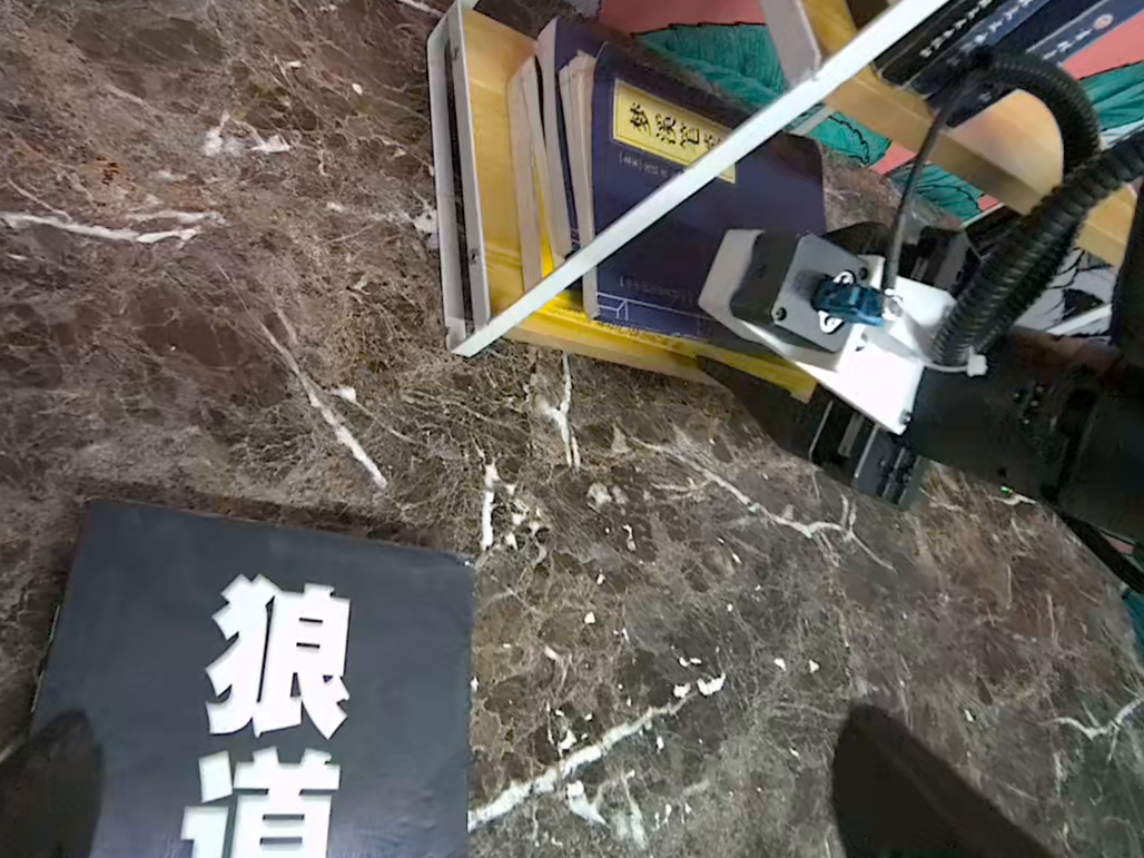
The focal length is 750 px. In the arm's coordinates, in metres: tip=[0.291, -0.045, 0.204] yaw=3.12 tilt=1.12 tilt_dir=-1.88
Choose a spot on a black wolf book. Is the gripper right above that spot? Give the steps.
Black wolf book: pixel (269, 717)
Spot straight below the gripper: (142, 806)
Gap right in the picture ≈ 0.034 m
Gap up in the picture ≈ 0.024 m
Picture right, in the arm's axes = (cos(yaw), sin(yaw)) = (cos(3.12), sin(3.12)) = (-1.000, 0.022)
Picture up, in the arm's axes = (-sin(yaw), cos(yaw)) = (-0.022, -1.000)
Move = gap right · picture right + gap up · picture up = 0.034 · (-1.000, 0.022) + 0.024 · (-0.022, -1.000) = (-0.035, -0.023) m
New position = tip + move = (0.291, -0.045) + (-0.035, -0.023) = (0.256, -0.068) m
Length of the move = √((-0.035)² + (-0.023)²) = 0.042 m
Lined up (within 0.02 m)? 0.042 ≥ 0.02, so no
